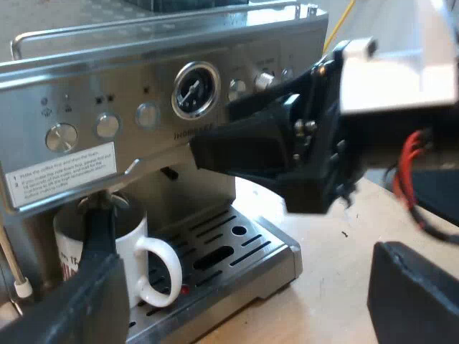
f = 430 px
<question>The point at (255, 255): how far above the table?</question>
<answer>About 2.3 inches</answer>
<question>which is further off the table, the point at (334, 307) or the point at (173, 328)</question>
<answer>The point at (173, 328)</answer>
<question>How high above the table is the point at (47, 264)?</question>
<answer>About 3.6 inches</answer>
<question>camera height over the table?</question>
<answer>About 15.9 inches</answer>
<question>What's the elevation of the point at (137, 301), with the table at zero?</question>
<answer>About 2.4 inches</answer>
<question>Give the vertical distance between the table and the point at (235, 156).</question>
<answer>About 10.7 inches</answer>
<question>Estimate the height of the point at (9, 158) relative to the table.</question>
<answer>About 10.4 inches</answer>
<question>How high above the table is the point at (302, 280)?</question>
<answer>About 0.0 inches</answer>
